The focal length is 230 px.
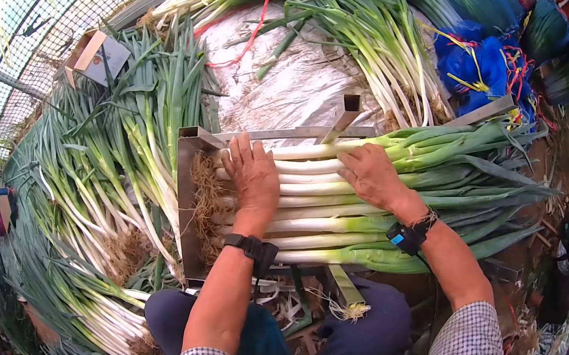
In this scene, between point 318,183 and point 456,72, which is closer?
point 318,183

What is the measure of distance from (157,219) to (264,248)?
474 millimetres

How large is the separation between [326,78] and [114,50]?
83.0cm

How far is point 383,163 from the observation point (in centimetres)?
38.0

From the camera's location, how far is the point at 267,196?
0.41m

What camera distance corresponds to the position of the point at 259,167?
1.369ft

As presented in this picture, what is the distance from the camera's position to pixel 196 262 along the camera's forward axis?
1.311ft

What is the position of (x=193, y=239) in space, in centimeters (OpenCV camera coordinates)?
(-17.2, 11.8, 39.3)

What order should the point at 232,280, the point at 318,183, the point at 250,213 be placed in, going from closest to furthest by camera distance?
the point at 232,280, the point at 250,213, the point at 318,183

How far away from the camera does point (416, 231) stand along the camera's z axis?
31.5cm

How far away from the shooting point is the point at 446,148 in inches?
14.39

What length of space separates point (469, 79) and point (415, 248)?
761mm

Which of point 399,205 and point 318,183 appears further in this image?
point 318,183

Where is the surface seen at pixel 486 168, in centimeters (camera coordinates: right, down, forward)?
(46.9, -1.9, 36.2)

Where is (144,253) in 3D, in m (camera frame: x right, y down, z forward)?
(-0.527, 0.293, 0.696)

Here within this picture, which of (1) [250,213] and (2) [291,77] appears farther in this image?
(2) [291,77]

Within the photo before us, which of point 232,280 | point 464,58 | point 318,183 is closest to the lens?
point 232,280

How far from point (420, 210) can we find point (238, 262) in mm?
304

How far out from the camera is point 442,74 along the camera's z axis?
27.78 inches

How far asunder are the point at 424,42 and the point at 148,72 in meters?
1.16

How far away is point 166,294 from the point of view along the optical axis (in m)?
0.35

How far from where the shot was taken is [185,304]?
0.33 meters

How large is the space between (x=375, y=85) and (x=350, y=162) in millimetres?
421
